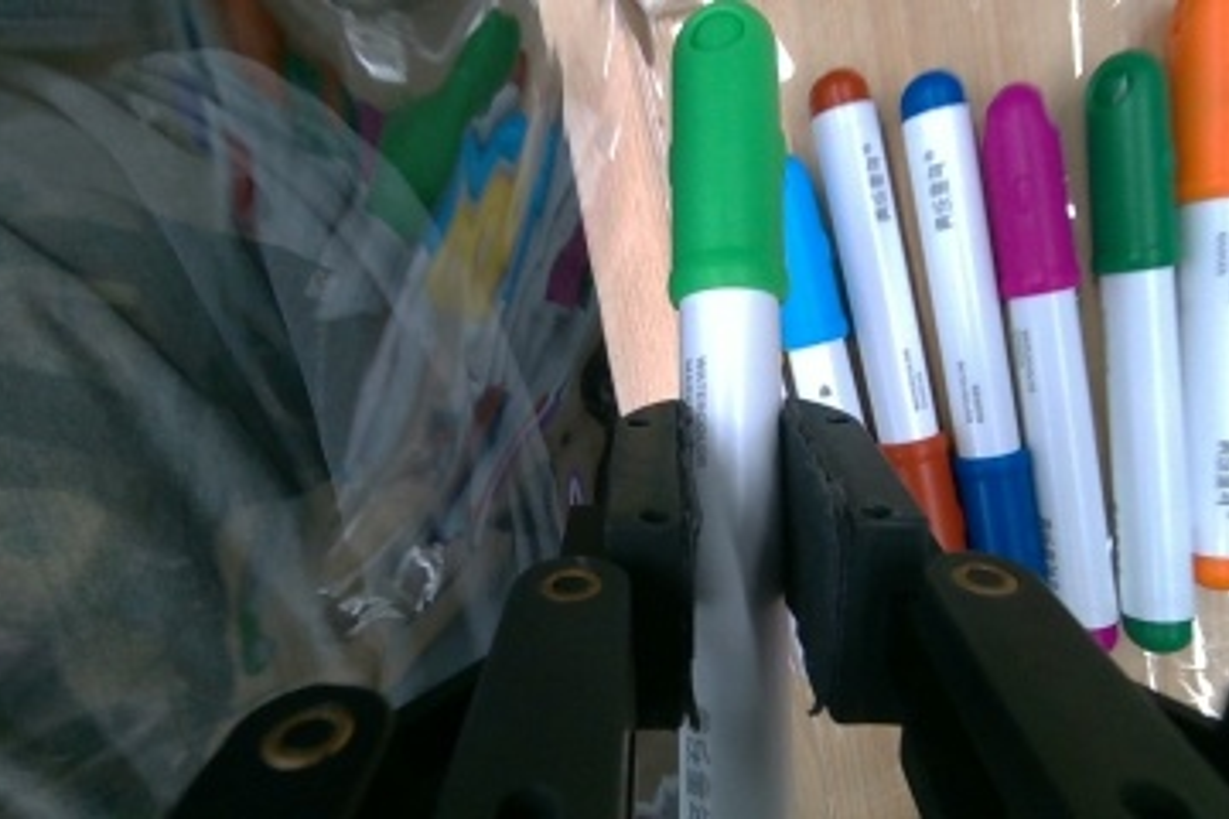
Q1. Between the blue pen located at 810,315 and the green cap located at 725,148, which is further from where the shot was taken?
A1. blue pen

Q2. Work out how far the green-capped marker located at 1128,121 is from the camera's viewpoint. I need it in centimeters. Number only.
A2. 15.7

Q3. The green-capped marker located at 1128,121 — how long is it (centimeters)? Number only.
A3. 13.3

